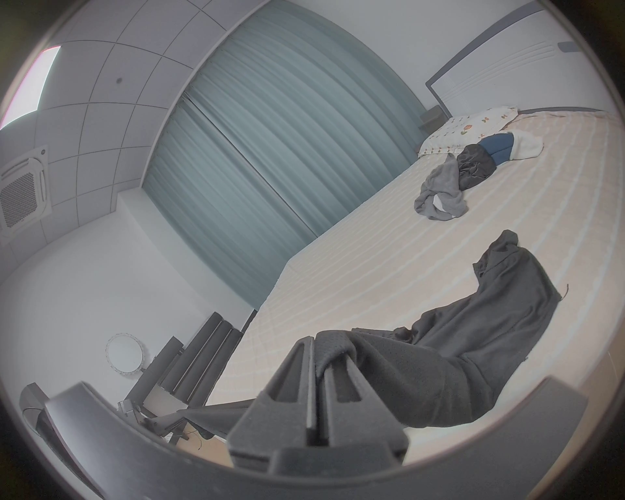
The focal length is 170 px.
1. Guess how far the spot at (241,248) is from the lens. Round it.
Around 82 in
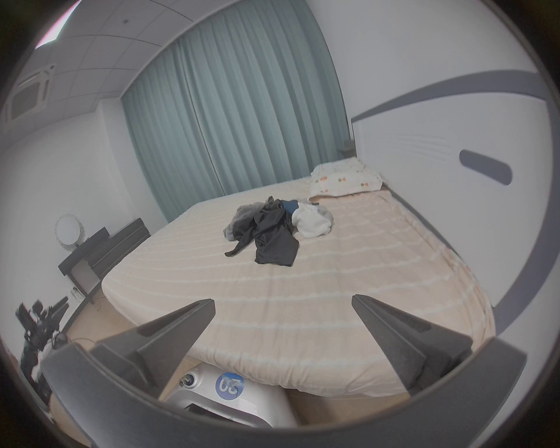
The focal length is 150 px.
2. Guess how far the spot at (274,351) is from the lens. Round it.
Around 10 in
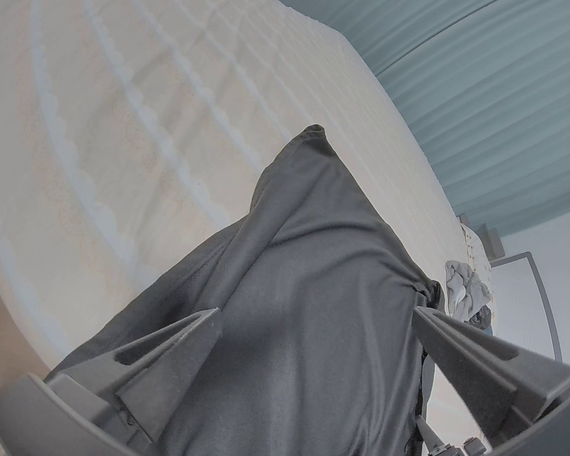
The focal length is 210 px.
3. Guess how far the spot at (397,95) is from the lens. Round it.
Around 44 in
